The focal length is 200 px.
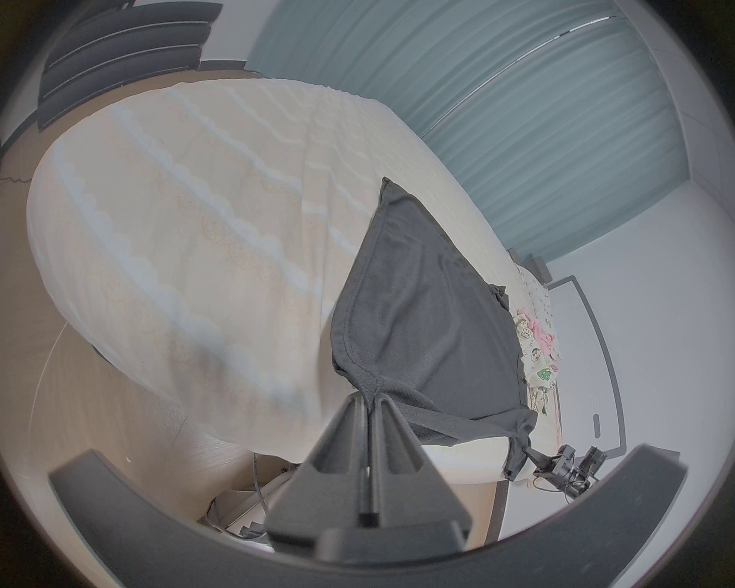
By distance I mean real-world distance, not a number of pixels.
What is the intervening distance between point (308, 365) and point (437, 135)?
1.683m

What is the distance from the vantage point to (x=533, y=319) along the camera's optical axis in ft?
2.049

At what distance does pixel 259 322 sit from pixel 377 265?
13.7cm

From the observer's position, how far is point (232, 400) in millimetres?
100

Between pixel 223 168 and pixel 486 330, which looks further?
pixel 486 330

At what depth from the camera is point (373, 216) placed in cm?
25.9

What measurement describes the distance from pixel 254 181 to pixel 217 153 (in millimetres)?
51

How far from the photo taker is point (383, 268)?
0.222 metres

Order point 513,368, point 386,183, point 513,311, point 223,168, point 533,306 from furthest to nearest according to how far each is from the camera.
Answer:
1. point 533,306
2. point 513,311
3. point 513,368
4. point 386,183
5. point 223,168

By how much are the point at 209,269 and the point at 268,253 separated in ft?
0.150

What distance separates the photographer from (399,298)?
21.7 centimetres

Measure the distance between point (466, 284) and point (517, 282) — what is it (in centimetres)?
104.6

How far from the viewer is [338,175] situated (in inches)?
9.91

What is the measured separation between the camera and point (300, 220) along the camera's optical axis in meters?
0.175

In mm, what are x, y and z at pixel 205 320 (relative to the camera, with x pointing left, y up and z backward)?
(98, -16, -100)

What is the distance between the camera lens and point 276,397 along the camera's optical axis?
0.114 m

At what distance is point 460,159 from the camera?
124.4 centimetres

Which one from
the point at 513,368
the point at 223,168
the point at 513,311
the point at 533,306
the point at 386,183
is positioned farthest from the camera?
the point at 533,306

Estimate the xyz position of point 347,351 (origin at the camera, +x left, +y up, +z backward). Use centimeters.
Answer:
(1.5, -4.3, -14.7)

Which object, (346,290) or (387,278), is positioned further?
(387,278)

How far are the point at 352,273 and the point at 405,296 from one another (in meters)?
0.070

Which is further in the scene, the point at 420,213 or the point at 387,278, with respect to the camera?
the point at 420,213

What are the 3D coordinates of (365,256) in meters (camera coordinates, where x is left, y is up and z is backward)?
(0.002, 0.040, -0.213)
